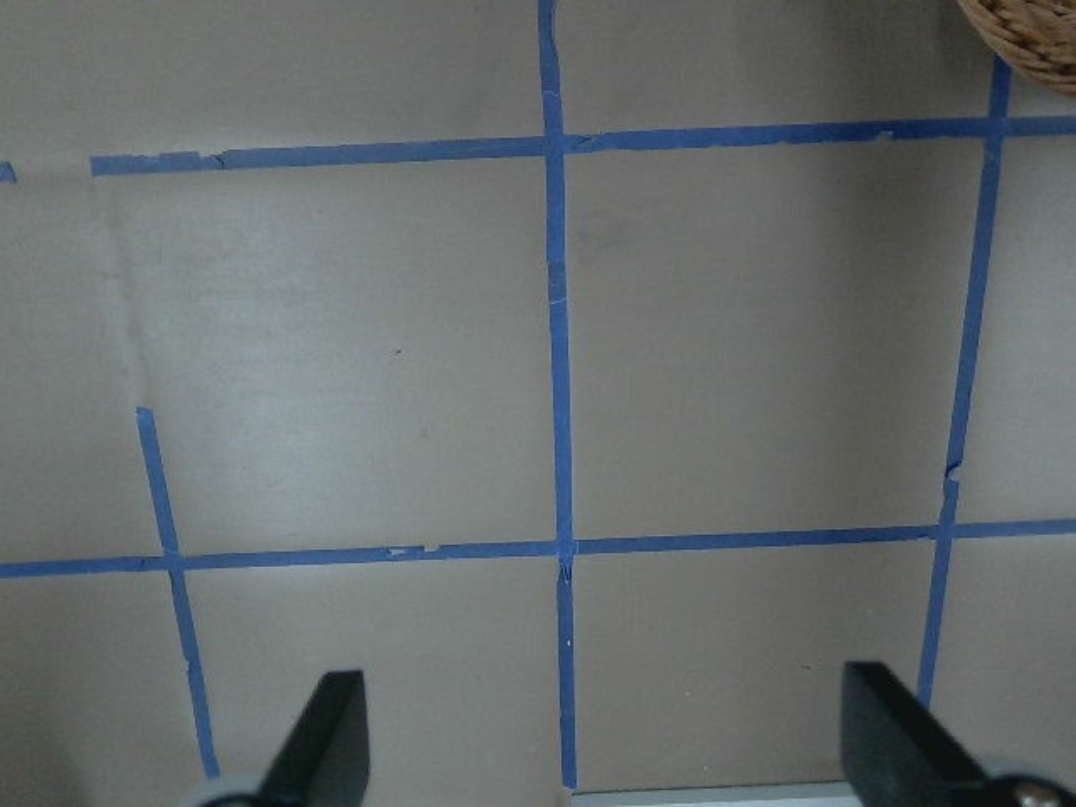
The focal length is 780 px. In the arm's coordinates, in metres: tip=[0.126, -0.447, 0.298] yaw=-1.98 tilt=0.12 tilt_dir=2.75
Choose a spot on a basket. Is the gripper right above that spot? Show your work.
Basket: pixel (1029, 32)
Going straight down, the gripper lands at: (561, 384)
Offset right in the picture: about 0.203 m
Offset up in the picture: about 0.168 m
Picture right, in the arm's axes = (cos(yaw), sin(yaw)) = (cos(-1.98), sin(-1.98)) = (-0.398, -0.917)
Picture up, in the arm's axes = (-sin(yaw), cos(yaw)) = (0.917, -0.398)
Move = offset right * picture right + offset up * picture up = 0.203 * (-0.398, -0.917) + 0.168 * (0.917, -0.398) = (0.073, -0.253) m
Goal = tip + move = (0.126, -0.447) + (0.073, -0.253) = (0.199, -0.700) m
Length of the move = sqrt(0.073^2 + (-0.253)^2) = 0.263 m
Lined up (within 0.02 m)? 0.263 >= 0.02, so no
